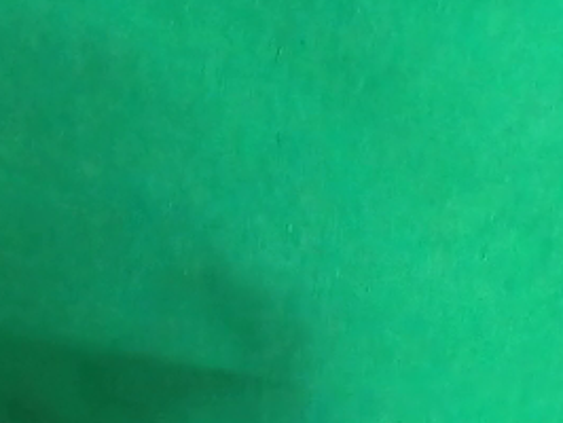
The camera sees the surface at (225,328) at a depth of seventeen centimetres.
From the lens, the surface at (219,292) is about sixteen centimetres away.
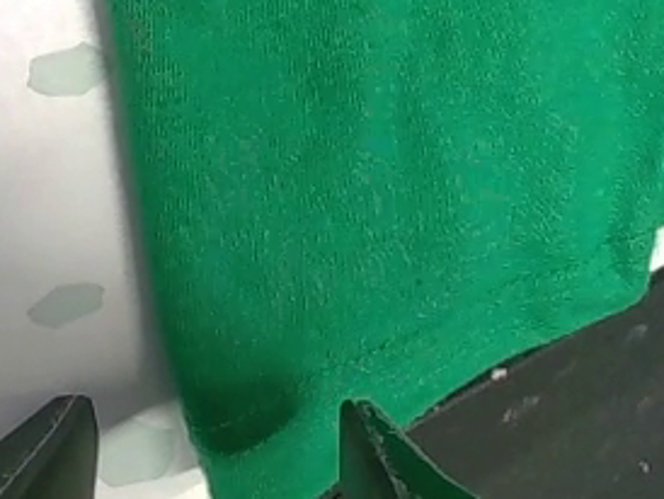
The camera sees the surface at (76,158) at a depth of thirteen centimetres.
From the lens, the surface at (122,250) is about fourteen centimetres away.
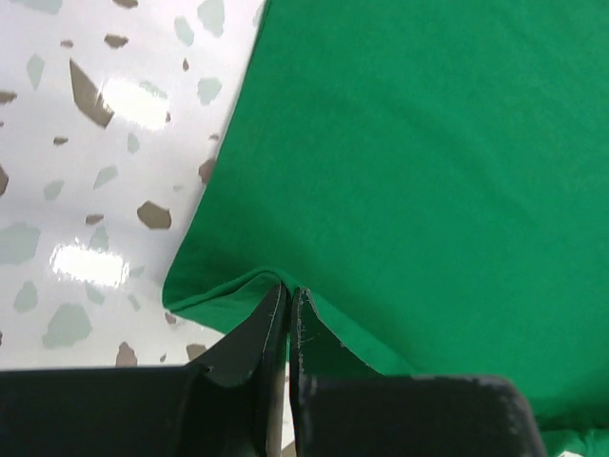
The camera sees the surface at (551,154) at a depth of thirty centimetres.
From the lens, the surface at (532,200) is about thirty-one centimetres away.
